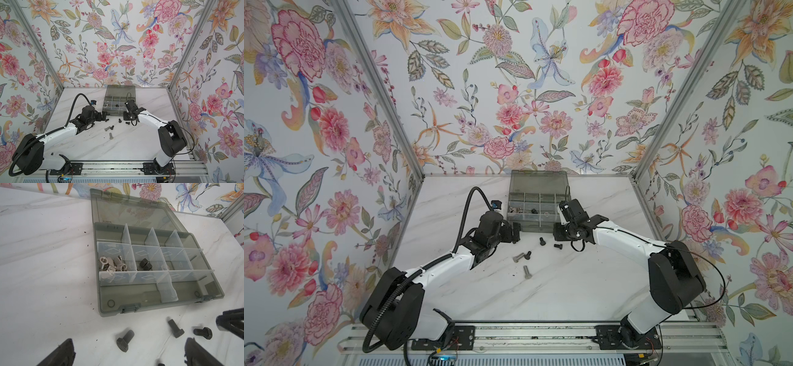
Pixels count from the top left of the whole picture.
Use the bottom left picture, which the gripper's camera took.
Query: Is the sorted wing nuts near <111, 264> left or right of the gripper, and by how much (mm)?
Result: left: 37
Query: Find the distance between the sorted wing nuts near <111, 264> and the camera. (in mm)
Result: 249
Query: Okay so which is closer to the fingers, the black screw near <125, 341> or the black nuts near <144, 265>?
Result: black screw
Query: Compute the up-down displacement of the sorted wing nuts near <111, 264> from the gripper's pointing axis in the gripper's own frame. (in mm)
Result: up: 4
